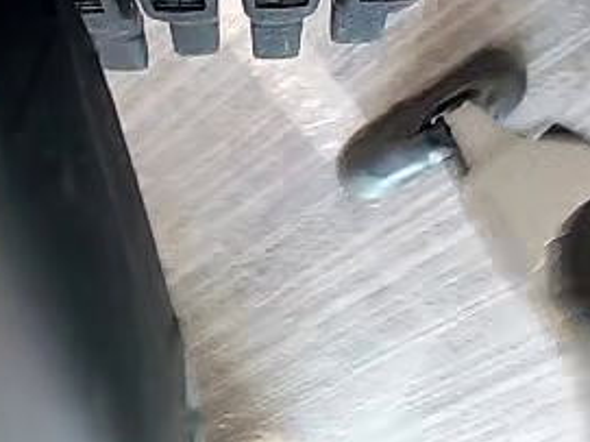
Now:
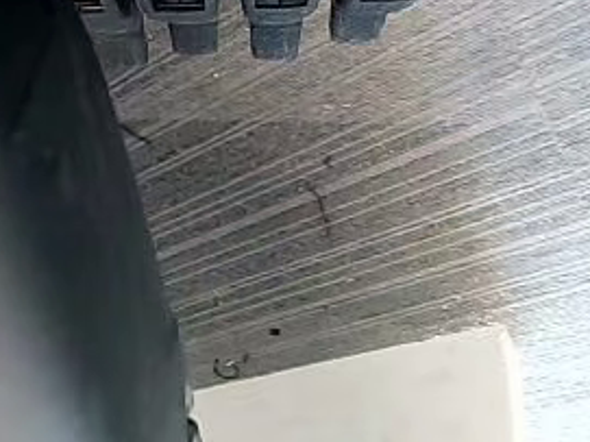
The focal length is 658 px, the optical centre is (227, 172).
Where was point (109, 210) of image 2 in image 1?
on the gripper
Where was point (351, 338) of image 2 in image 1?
out of view
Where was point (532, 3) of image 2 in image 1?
[184, 160]
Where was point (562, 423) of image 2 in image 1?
out of view
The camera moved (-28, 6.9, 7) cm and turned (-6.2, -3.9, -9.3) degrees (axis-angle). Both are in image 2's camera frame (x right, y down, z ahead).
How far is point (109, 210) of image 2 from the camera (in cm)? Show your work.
Same point in image 1: it moves with the camera, so can't triangulate
Estimated depth ≈ 6.7 cm
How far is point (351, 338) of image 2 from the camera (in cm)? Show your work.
Same point in image 1: out of view, so can't triangulate
Estimated depth ≈ 90.1 cm
